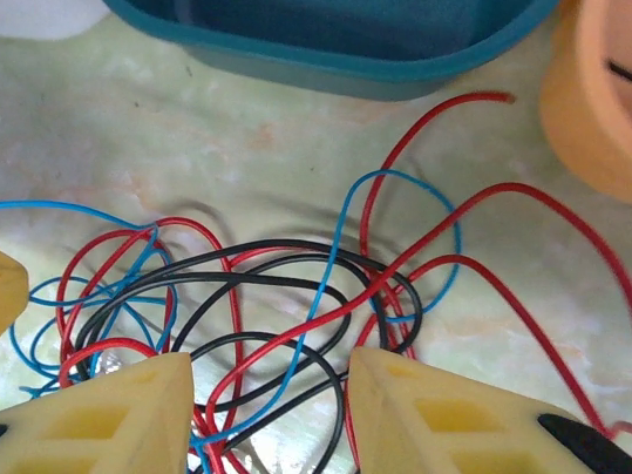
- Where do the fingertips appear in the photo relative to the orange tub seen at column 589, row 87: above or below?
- below
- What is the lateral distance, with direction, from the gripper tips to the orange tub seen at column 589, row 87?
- 3.4 inches to the right
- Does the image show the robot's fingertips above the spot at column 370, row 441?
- yes
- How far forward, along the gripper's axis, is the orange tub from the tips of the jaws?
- approx. 2.2 inches
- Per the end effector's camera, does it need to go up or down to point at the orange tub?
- up
